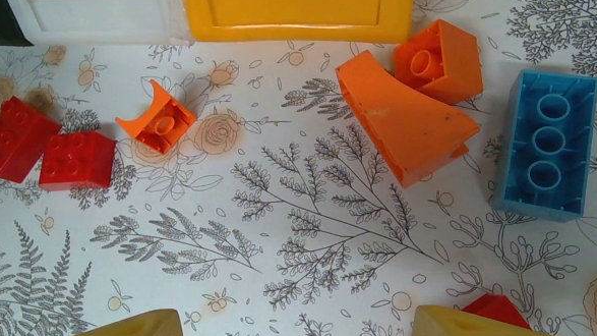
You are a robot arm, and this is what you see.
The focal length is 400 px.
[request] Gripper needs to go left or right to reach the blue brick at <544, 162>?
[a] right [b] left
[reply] [a] right
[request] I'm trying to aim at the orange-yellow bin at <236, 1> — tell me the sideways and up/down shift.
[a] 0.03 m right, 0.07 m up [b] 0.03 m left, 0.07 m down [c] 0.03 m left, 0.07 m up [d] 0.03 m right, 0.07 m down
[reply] [c] 0.03 m left, 0.07 m up
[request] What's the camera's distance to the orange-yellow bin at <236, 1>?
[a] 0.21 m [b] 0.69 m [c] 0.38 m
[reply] [a] 0.21 m
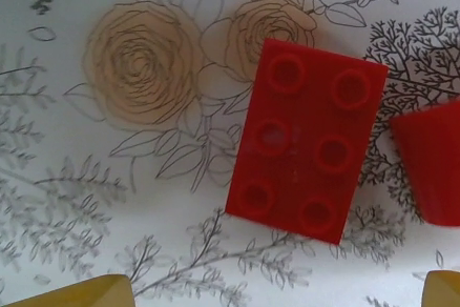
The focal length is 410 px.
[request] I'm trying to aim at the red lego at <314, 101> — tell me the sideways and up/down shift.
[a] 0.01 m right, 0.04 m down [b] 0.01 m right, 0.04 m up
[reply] [b] 0.01 m right, 0.04 m up
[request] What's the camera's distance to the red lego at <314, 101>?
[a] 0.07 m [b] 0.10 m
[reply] [b] 0.10 m
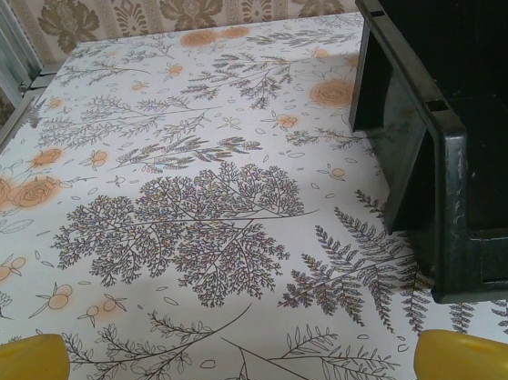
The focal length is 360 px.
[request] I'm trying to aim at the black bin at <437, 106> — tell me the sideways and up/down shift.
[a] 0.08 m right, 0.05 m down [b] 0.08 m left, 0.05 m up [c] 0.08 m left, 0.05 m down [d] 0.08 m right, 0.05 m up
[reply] [d] 0.08 m right, 0.05 m up
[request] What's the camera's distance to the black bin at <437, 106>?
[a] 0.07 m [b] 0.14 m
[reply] [b] 0.14 m
